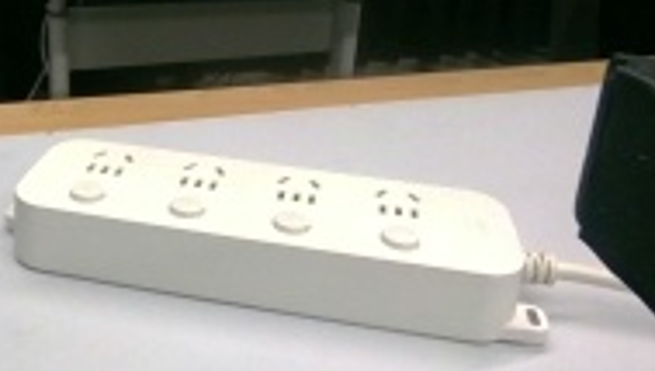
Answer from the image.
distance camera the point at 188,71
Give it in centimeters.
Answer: 207 cm.
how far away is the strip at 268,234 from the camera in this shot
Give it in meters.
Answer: 0.30 m.
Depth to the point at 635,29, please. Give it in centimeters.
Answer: 154 cm.
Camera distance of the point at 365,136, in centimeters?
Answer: 48 cm.
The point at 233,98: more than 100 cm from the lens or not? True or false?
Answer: False.
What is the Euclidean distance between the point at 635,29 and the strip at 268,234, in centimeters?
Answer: 142 cm.
